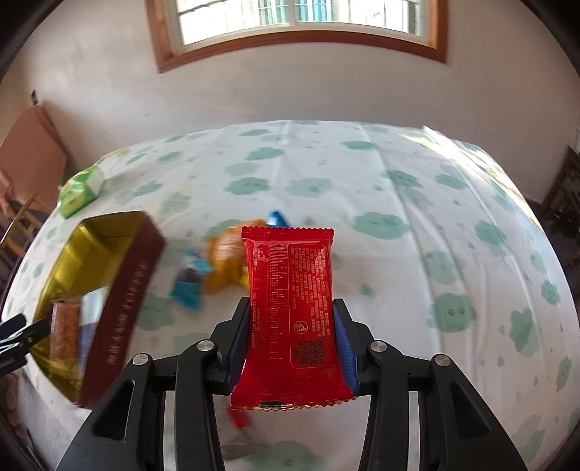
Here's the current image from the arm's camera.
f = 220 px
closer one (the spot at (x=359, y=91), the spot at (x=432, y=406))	the spot at (x=432, y=406)
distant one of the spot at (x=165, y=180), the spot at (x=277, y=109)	the spot at (x=277, y=109)
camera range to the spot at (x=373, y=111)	94.4 cm
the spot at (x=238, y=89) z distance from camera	94.2 cm
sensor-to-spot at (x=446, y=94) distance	74.7 cm
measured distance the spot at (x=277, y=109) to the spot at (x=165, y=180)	90.0 cm
